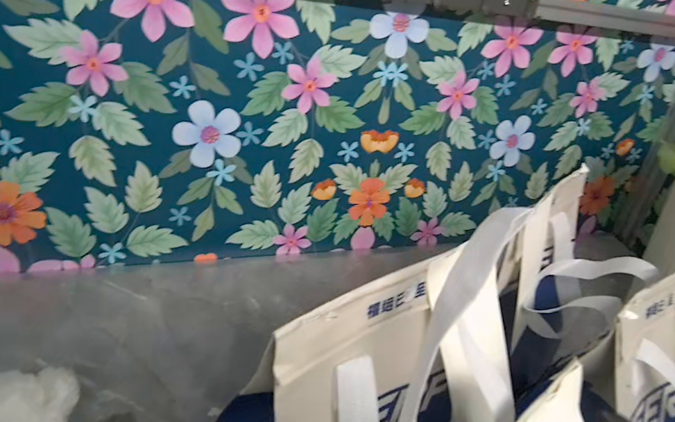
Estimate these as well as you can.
pixel (664, 91) observed depth (millimetres): 832
relative depth pixel (492, 159) wrt pixel (367, 43) (millimetres): 162
distance from pixel (62, 20) to pixel (474, 82) (millimetres): 550
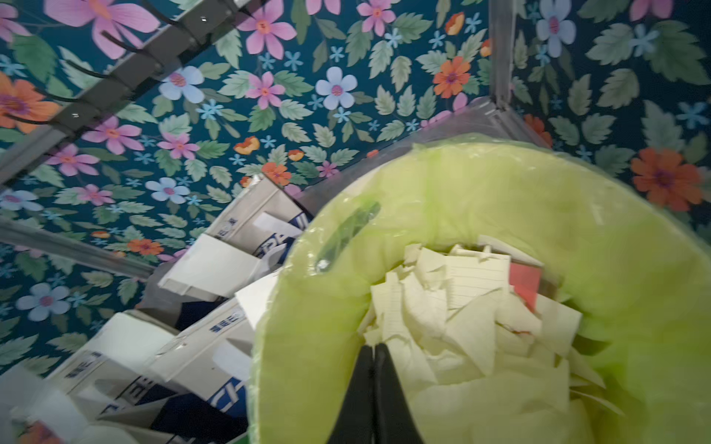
pixel (610, 189) observed depth (millimetres): 144
relative depth pixel (240, 344) wrt pixel (497, 377) (millimetres): 78
distance from pixel (610, 189) to pixel (247, 230) (millimetres): 397
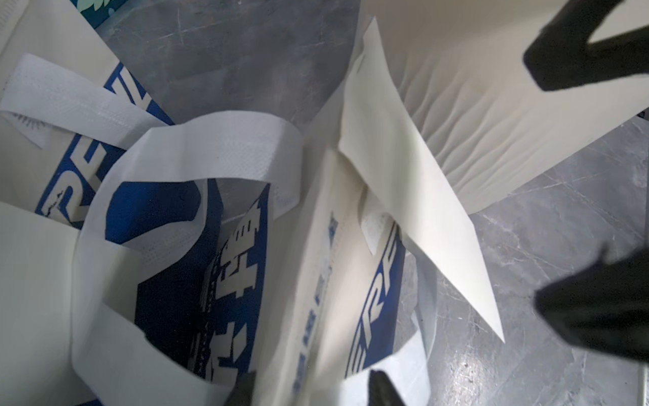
pixel (519, 405) observed depth (millimetres): 320
relative depth pixel (545, 352) wrt pixel (67, 169) (millimetres): 172
distance from pixel (462, 405) to pixel (545, 352) (millimetres): 103
